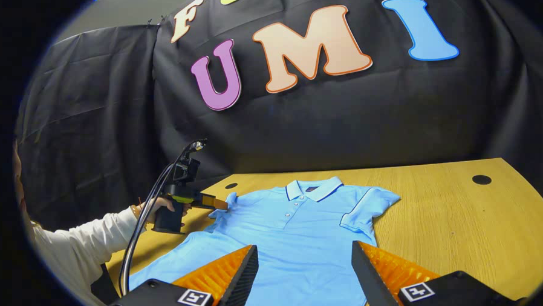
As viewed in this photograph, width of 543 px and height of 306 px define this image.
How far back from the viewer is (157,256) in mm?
349

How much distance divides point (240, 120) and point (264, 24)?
44.3 cm

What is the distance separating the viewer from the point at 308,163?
700mm

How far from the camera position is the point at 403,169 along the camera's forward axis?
19.40 inches

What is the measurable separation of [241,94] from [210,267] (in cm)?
69.4

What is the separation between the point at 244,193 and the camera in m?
0.644

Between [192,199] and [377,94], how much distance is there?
59.4cm

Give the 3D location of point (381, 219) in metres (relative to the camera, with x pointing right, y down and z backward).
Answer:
(0.207, 0.145, -0.307)

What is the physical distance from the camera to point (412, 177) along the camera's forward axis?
1.392ft

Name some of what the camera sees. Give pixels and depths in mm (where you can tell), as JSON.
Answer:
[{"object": "table", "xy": [460, 224], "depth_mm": 186}, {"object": "cable", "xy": [141, 222]}, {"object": "shirt", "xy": [291, 243], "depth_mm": 323}]

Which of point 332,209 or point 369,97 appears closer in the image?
point 332,209

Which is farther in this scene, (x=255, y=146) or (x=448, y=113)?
(x=255, y=146)

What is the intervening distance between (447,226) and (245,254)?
33.0 centimetres

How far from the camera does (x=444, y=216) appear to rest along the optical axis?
23.0 cm

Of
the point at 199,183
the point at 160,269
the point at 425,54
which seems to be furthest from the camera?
the point at 199,183

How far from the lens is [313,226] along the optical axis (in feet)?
1.181

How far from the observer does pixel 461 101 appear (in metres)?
0.346

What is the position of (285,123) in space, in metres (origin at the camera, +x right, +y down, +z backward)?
(0.048, -0.119, -0.675)
